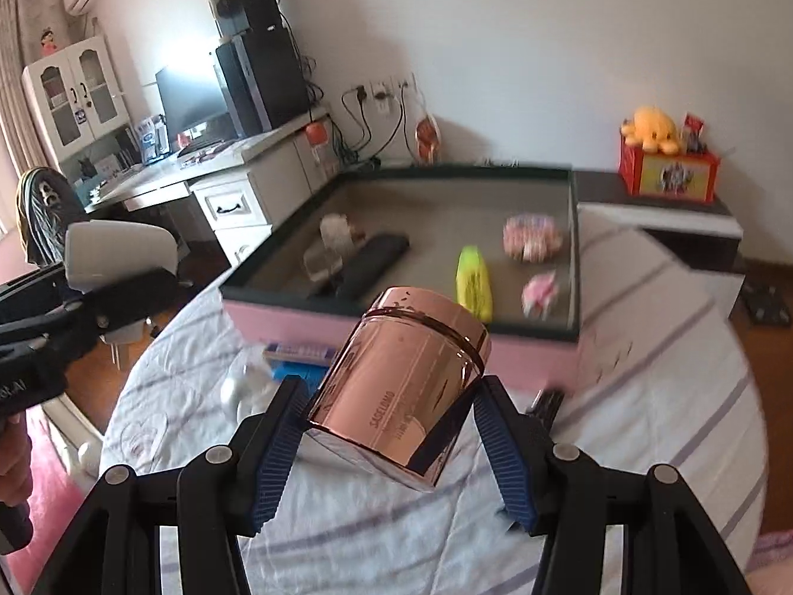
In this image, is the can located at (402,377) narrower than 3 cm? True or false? false
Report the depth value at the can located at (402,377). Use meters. about 0.093 m
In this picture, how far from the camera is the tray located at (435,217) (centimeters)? about 40.9 cm
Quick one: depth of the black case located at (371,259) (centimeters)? about 35.0 cm
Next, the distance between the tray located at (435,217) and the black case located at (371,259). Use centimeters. about 10.6 cm
